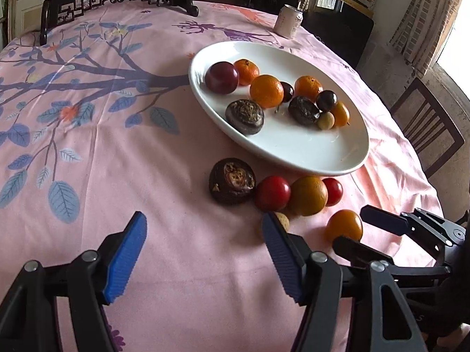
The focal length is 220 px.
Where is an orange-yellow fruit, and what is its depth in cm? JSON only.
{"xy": [266, 90], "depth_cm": 22.6}
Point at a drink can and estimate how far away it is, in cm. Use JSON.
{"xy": [290, 18], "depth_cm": 44.2}
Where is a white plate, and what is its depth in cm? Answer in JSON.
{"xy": [334, 152], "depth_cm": 23.1}
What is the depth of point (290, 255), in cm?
7.8
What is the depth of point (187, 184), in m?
0.180
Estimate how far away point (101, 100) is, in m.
0.221
